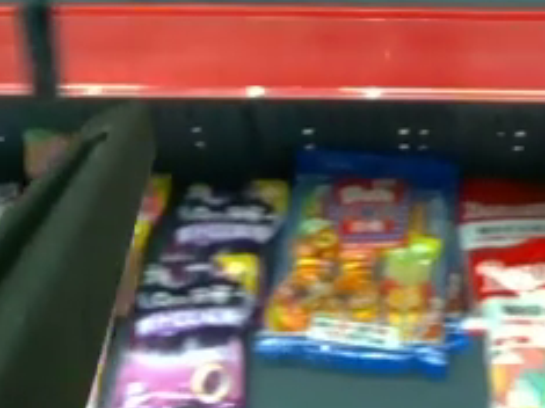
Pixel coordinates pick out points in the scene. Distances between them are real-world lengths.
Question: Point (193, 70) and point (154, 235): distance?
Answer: 43.7 centimeters

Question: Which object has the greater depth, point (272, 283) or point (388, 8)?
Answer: point (272, 283)

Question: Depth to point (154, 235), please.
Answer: 76.1 centimeters

